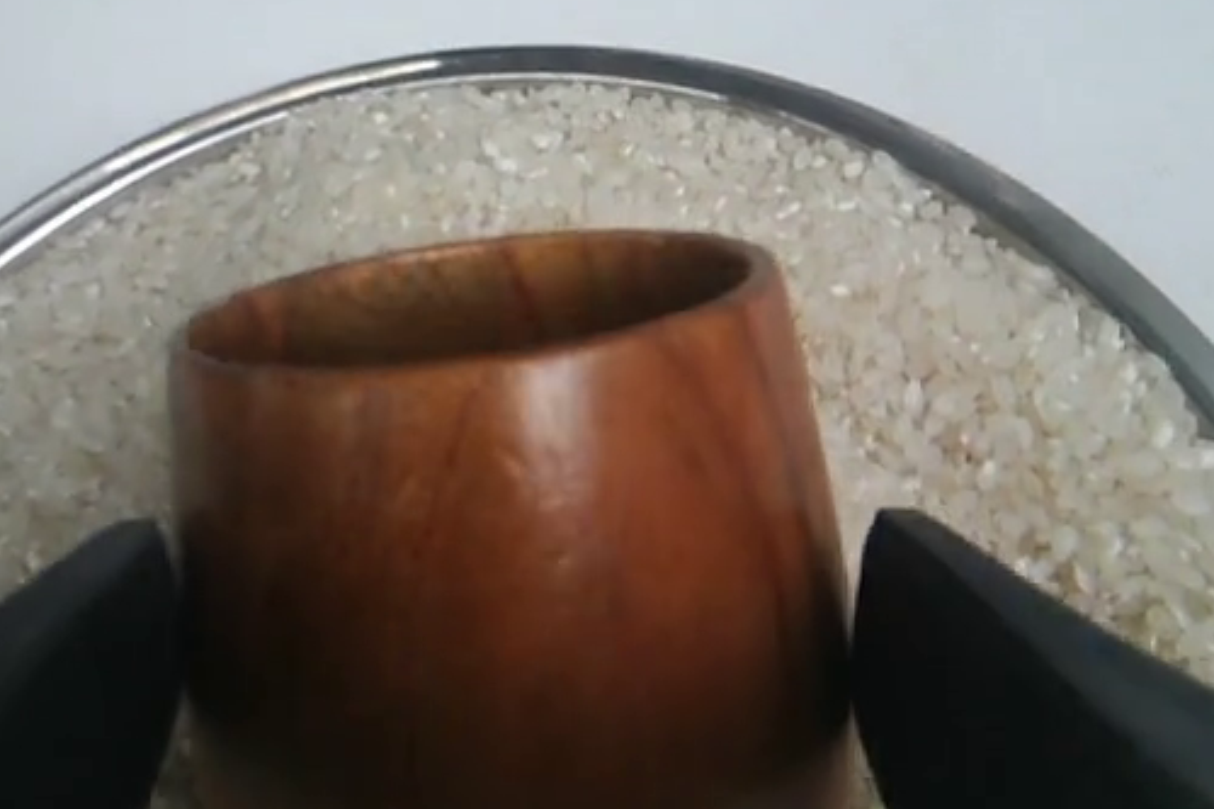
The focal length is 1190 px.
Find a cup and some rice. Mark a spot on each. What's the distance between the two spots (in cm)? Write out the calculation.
Cup: pixel (513, 569), depth ≈ 9.4 cm
Rice: pixel (989, 402), depth ≈ 17.0 cm
Gap in the image plane ≈ 6.9 cm
Depth gap = 17.0 - 9.4 = 7.6 cm
Straight-line distance = √(gap in the image plane² + depth gap²) = √(6.9² + 7.6²) = 10.3 cm
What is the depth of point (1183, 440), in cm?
16.0
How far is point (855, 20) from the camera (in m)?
0.253
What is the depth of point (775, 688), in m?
0.104
